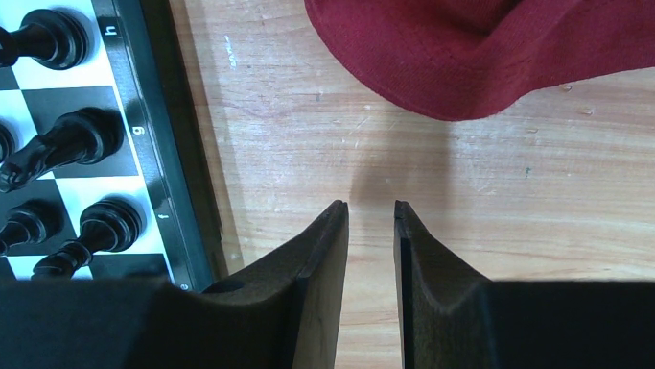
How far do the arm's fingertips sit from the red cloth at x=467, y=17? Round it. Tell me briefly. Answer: The gap from the gripper tips to the red cloth at x=467, y=17 is around 0.08 m.
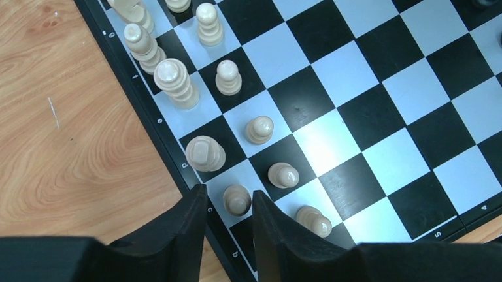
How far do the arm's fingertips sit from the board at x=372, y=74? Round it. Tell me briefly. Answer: The gap from the gripper tips to the board at x=372, y=74 is around 0.12 m.
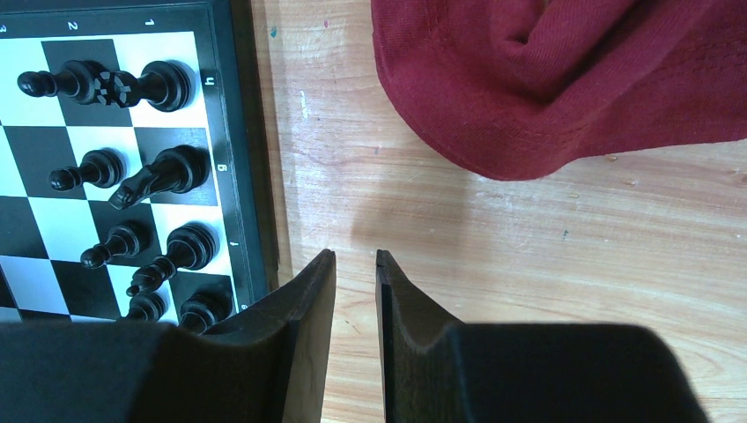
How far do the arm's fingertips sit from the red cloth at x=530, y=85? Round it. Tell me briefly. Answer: The gap from the gripper tips to the red cloth at x=530, y=85 is around 0.09 m.
